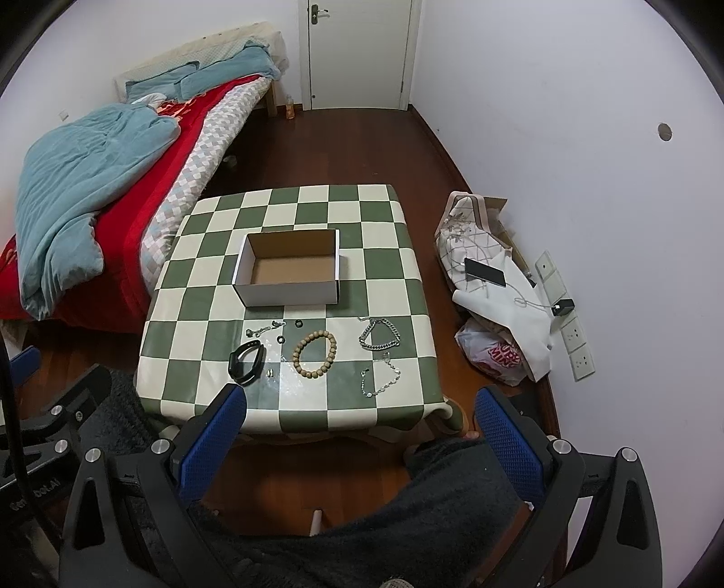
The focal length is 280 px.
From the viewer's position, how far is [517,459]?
0.226 feet

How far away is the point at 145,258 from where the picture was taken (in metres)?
0.542

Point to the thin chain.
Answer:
(383,378)

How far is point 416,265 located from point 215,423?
1.720 feet

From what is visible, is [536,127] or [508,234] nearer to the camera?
[536,127]

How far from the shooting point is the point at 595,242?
22.41 inches

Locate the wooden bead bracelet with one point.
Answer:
[316,354]

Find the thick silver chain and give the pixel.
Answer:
[380,337]

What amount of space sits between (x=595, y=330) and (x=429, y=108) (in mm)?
1889

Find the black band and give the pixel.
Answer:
(245, 362)

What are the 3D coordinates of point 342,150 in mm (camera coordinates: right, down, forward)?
(-115, -1016, 1606)

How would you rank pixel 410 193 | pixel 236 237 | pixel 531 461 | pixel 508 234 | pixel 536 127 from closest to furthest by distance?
pixel 531 461, pixel 236 237, pixel 536 127, pixel 508 234, pixel 410 193

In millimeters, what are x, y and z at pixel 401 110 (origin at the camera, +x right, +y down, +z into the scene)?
(376, -1821, 2095)

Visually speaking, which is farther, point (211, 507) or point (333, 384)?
point (211, 507)

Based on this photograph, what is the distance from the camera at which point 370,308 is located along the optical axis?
50.4cm

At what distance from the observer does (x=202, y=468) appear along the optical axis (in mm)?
66

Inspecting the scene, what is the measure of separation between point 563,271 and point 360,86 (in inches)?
86.98

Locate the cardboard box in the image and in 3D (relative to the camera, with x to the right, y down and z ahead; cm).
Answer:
[290,272], at (-13.8, -7.0, 53.6)

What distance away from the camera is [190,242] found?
0.574 meters

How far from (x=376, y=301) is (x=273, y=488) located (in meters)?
0.644

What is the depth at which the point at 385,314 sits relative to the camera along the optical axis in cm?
50.0

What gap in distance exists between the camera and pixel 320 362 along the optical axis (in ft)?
1.469
